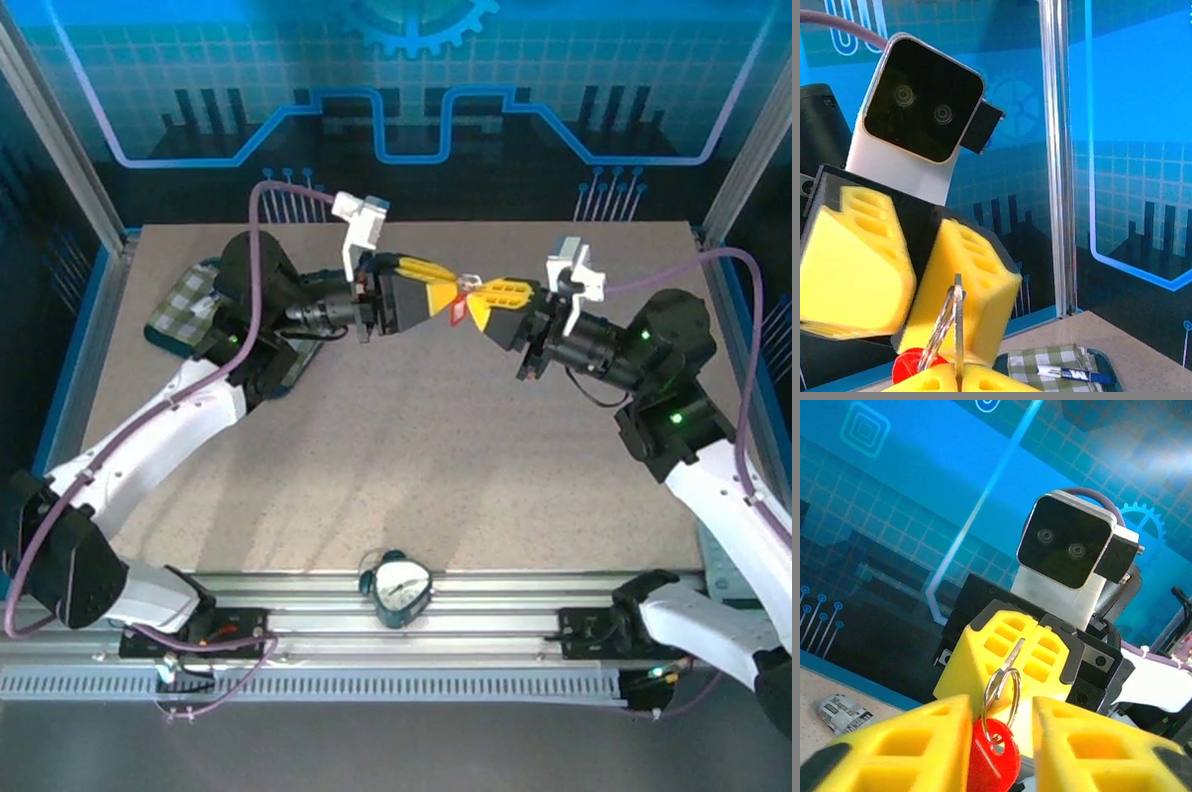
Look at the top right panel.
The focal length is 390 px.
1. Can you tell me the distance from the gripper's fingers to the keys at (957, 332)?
Around 0.6 inches
